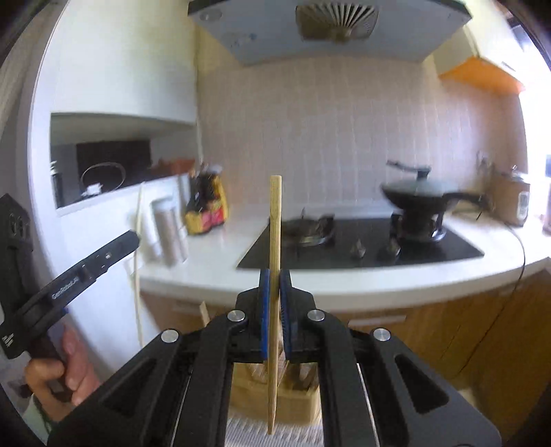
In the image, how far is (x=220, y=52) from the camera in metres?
0.802

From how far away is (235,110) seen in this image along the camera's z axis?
89.5 centimetres

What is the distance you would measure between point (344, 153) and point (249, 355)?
3.036 feet

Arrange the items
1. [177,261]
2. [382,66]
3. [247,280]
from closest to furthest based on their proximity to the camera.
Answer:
1. [247,280]
2. [177,261]
3. [382,66]

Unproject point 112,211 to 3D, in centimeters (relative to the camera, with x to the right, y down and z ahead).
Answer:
(-47.7, -3.4, 48.6)

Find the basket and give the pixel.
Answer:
(298, 405)

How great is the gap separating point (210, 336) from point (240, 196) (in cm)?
98.0

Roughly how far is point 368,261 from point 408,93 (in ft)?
2.707

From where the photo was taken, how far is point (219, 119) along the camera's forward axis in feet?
3.026

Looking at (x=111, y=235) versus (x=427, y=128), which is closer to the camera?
(x=111, y=235)

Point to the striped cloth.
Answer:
(248, 433)

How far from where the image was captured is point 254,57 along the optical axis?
2.399 feet

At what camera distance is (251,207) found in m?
1.024

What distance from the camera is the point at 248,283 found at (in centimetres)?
46.5

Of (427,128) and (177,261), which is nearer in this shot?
(177,261)

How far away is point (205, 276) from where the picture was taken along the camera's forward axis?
20.10 inches

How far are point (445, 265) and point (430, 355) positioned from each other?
31.3cm

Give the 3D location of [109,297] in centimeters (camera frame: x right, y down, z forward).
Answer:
(-47.4, 21.3, 44.2)

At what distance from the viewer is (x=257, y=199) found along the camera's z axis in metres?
1.006
